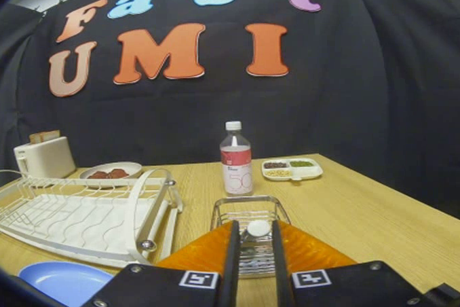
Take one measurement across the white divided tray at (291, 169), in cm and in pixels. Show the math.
Actual size ≈ 16.2 cm
Edge pixels: (261, 169), (322, 169)
Size in the image = 322 - 261 = 61 px
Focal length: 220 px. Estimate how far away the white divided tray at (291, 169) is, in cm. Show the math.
Depth = focal length × actual size / size in the image = 220 × 16.2 / 61 = 58.4 cm
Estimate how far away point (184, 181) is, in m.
0.55
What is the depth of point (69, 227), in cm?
25.9
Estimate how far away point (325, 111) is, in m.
0.76
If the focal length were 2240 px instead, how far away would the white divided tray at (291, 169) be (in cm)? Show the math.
Depth = focal length × actual size / size in the image = 2240 × 16.2 / 61 = 594.9 cm
